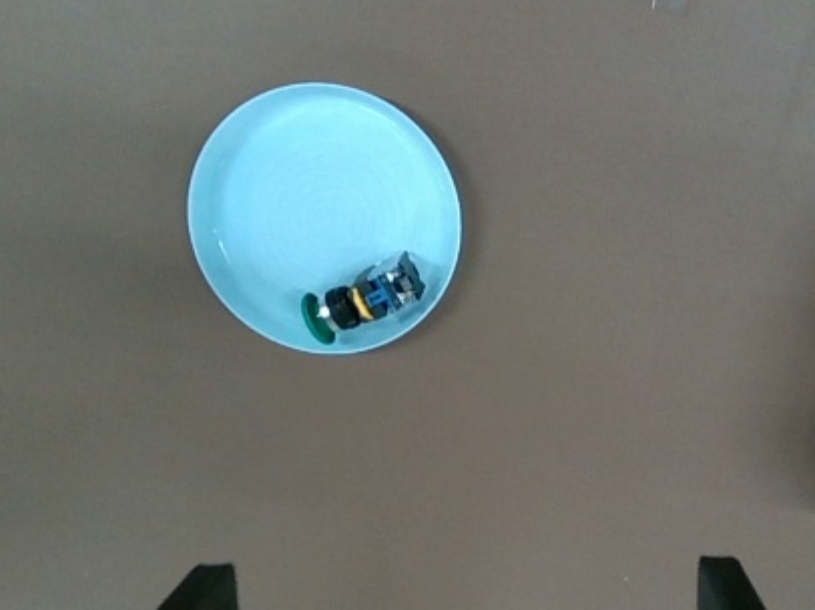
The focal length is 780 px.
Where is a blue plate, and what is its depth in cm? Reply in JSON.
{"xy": [318, 181], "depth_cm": 53.0}
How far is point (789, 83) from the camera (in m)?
0.509
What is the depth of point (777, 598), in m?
0.604
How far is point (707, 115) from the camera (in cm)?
51.5
